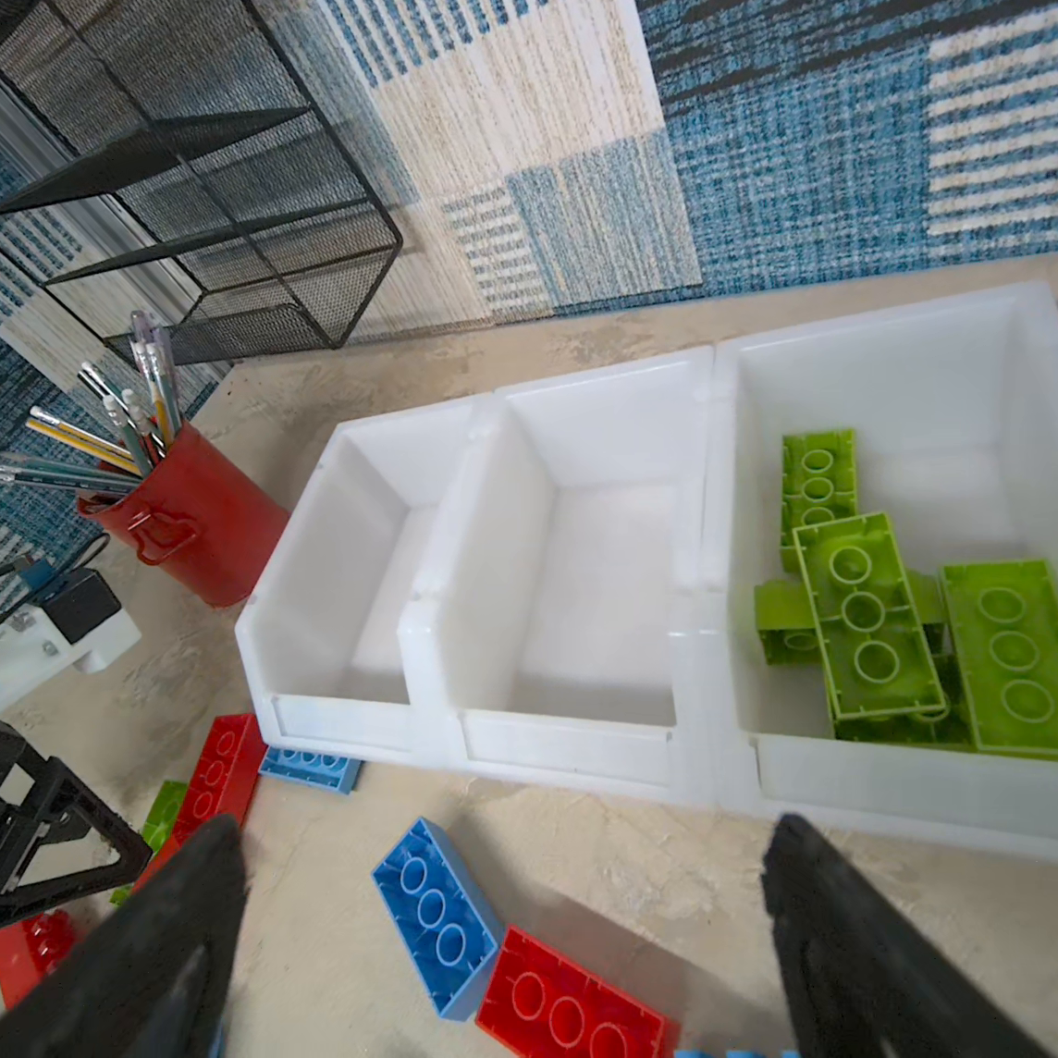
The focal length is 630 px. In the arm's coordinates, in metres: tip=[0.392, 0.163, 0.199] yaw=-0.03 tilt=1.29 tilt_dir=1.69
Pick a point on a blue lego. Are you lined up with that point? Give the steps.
Blue lego: pixel (436, 913)
Going straight down, the gripper lands at: (740, 1021)
Gap right in the picture ≈ -0.113 m
Gap up in the picture ≈ 0.039 m
Picture right, in the arm's axes = (cos(yaw), sin(yaw)) = (cos(-0.03), sin(-0.03)) = (1.000, -0.030)
Picture up, in the arm's axes = (-sin(yaw), cos(yaw)) = (0.030, 1.000)
Move = gap right × picture right + gap up × picture up = -0.113 × (1.000, -0.030) + 0.039 × (0.030, 1.000) = (-0.112, 0.042) m
Target = tip + move = (0.392, 0.163) + (-0.112, 0.042) = (0.280, 0.205) m
Length of the move = √((-0.112)² + 0.042²) = 0.120 m
Lined up (within 0.02 m)? 0.120 ≥ 0.02, so no
